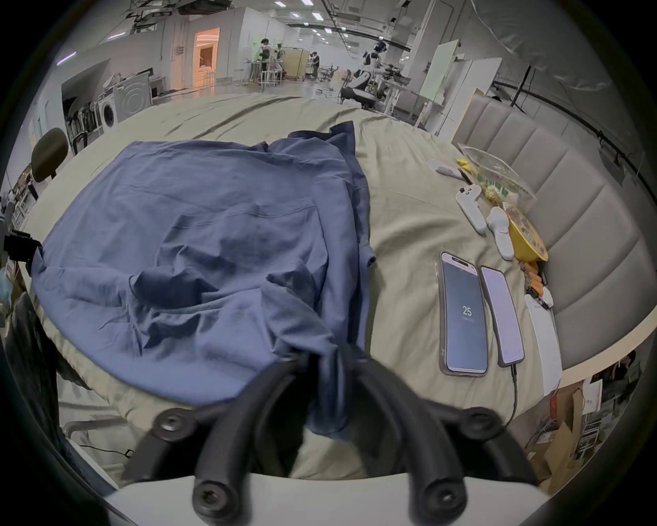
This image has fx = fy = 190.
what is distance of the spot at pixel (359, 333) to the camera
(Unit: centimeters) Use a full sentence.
Relative to the camera, the spot at pixel (359, 333) sits at a depth of 16.5cm.
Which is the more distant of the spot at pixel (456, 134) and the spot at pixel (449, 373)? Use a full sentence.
Between the spot at pixel (449, 373) and the spot at pixel (456, 134), the one that lies farther from the camera is the spot at pixel (456, 134).
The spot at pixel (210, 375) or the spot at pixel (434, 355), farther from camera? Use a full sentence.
From the camera's viewpoint, the farther of the spot at pixel (210, 375) and the spot at pixel (434, 355) is the spot at pixel (434, 355).
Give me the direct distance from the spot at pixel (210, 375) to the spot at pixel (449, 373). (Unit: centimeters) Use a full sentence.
As the crow flies, the spot at pixel (210, 375) to the spot at pixel (449, 373) is 22.1cm.
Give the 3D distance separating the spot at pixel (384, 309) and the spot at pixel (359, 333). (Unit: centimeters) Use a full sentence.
The real-world distance between the spot at pixel (384, 309) and the spot at pixel (359, 333) is approximately 4.0cm.
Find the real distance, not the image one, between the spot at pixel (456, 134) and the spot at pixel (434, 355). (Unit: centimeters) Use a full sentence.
As the crow flies, the spot at pixel (456, 134) to the spot at pixel (434, 355) is 110.8cm.
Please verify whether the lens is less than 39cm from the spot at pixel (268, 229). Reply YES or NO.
YES
